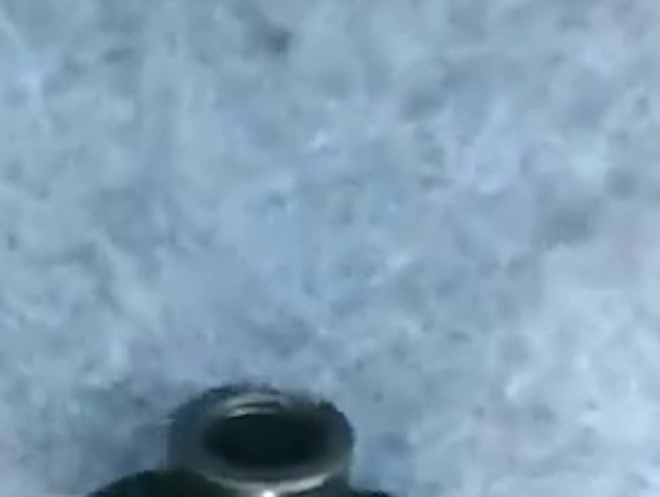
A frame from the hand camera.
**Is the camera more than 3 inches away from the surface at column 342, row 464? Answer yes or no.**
Yes

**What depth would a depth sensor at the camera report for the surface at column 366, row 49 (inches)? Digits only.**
3.9

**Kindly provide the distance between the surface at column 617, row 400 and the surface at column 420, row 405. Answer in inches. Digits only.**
0.8

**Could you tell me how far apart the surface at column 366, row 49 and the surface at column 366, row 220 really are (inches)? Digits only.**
0.6

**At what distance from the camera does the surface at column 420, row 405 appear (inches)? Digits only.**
4.5

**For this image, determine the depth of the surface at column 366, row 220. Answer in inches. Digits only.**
4.2

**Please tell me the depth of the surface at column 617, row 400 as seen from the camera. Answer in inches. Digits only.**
4.4

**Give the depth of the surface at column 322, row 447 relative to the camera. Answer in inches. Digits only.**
4.3

